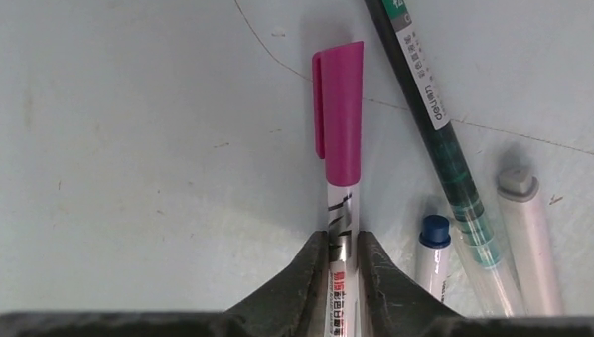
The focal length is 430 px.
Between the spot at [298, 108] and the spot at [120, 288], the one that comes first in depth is the spot at [298, 108].
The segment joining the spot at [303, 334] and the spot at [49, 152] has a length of 12 cm.
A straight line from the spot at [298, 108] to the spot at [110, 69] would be 6 cm long.
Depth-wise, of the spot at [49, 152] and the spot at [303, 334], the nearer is the spot at [303, 334].
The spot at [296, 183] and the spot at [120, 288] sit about 8 cm from each other.
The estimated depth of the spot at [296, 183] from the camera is 14 cm.
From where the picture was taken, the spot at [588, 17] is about 11 cm away.
